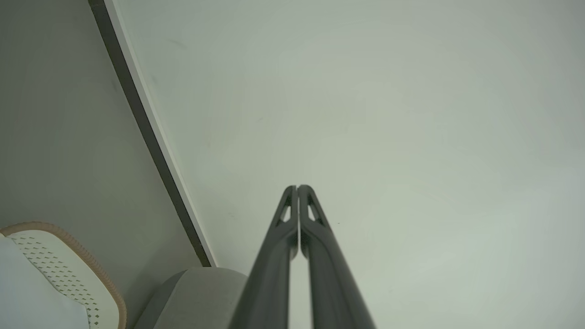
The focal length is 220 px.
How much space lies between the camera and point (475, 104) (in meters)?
0.570

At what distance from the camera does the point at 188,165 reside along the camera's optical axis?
0.710 m

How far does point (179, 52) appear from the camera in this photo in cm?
54.0

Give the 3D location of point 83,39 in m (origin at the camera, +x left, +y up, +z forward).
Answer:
(0.485, 0.313, 0.479)

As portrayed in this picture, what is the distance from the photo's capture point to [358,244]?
0.849 metres

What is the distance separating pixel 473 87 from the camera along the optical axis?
55.0cm

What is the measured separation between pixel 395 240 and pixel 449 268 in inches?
11.90

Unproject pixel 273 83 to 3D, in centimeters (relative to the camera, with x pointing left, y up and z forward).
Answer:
(5.3, 23.4, 57.0)

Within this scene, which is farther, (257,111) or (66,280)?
(257,111)

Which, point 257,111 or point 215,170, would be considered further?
point 215,170

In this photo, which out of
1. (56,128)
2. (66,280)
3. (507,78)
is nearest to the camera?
(66,280)

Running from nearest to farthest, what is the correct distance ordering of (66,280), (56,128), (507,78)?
(66,280), (56,128), (507,78)

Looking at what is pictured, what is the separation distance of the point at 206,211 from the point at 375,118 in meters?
0.648

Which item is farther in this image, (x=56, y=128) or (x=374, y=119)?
(x=374, y=119)

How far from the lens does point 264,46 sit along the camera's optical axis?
0.526 m

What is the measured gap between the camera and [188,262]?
86.1cm

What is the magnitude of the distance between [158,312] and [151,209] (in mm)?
298

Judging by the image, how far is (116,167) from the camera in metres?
0.571

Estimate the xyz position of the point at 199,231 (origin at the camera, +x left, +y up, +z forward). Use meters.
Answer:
(0.359, -0.217, 0.845)

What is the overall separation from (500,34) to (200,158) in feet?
2.767

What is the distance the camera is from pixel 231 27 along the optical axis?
0.509m

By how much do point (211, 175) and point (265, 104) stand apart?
299 mm

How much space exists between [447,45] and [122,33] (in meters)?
0.778
